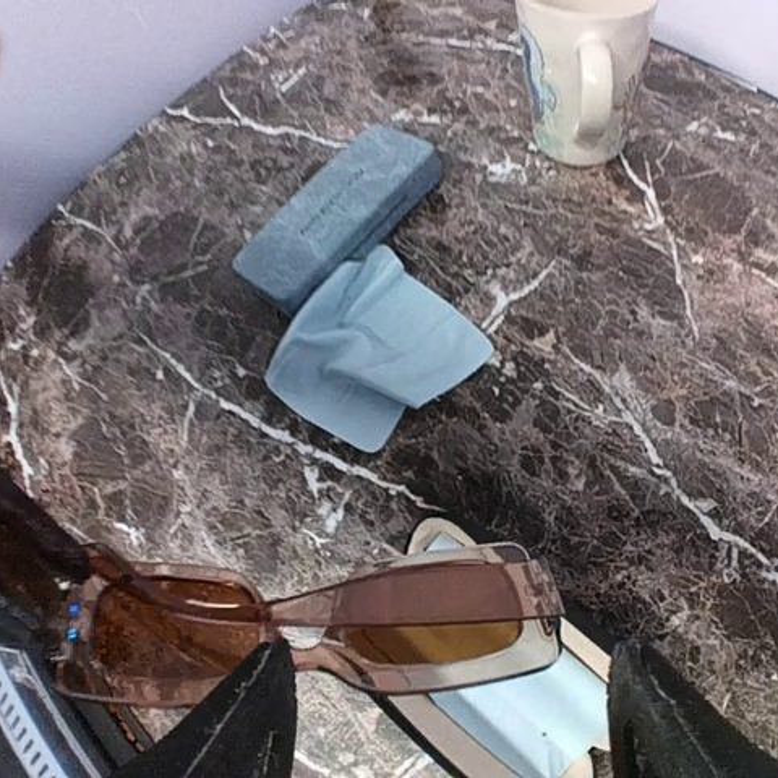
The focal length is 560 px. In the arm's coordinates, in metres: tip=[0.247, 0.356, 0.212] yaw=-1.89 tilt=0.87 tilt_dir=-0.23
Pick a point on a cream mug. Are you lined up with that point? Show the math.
Cream mug: pixel (585, 47)
Spot straight below the gripper: (472, 657)
Offset right in the image ≈ 0.072 m
Offset up in the image ≈ 0.300 m
Image right, in the arm's axes = (cos(yaw), sin(yaw)) = (cos(-1.89), sin(-1.89)) = (-0.314, -0.949)
Image up, in the arm's axes = (-sin(yaw), cos(yaw)) = (0.949, -0.314)
Move = offset right · image right + offset up · image up = 0.072 · (-0.314, -0.949) + 0.300 · (0.949, -0.314) = (0.262, -0.163) m
Target = tip + move = (0.247, 0.356) + (0.262, -0.163) = (0.509, 0.193) m
Length of the move = √(0.262² + (-0.163)²) = 0.309 m
Lined up (within 0.02 m)? 0.309 ≥ 0.02, so no
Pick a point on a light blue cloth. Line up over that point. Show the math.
Light blue cloth: pixel (376, 344)
Spot straight below the gripper: (472, 657)
Offset right in the image ≈ -0.068 m
Offset up in the image ≈ 0.177 m
Image right, in the arm's axes = (cos(yaw), sin(yaw)) = (cos(-1.89), sin(-1.89)) = (-0.314, -0.949)
Image up, in the arm's axes = (-sin(yaw), cos(yaw)) = (0.949, -0.314)
Move = offset right · image right + offset up · image up = -0.068 · (-0.314, -0.949) + 0.177 · (0.949, -0.314) = (0.189, 0.009) m
Target = tip + move = (0.247, 0.356) + (0.189, 0.009) = (0.436, 0.365) m
Length of the move = √(0.189² + 0.009²) = 0.189 m
Lined up before the move (within 0.02 m)? 0.189 ≥ 0.02, so no
